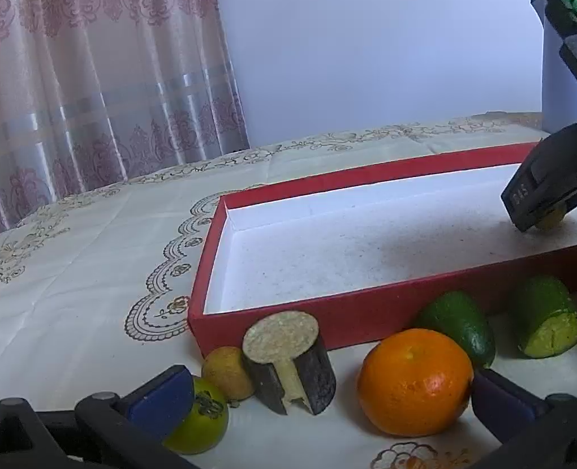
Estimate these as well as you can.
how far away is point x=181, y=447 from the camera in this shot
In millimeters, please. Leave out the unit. 156
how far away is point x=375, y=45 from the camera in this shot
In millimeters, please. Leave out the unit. 1141
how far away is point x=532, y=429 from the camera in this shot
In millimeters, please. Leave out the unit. 69
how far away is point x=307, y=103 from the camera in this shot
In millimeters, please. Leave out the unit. 1304
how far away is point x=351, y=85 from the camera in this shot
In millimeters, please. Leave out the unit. 1223
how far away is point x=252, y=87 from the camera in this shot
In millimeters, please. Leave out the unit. 1357
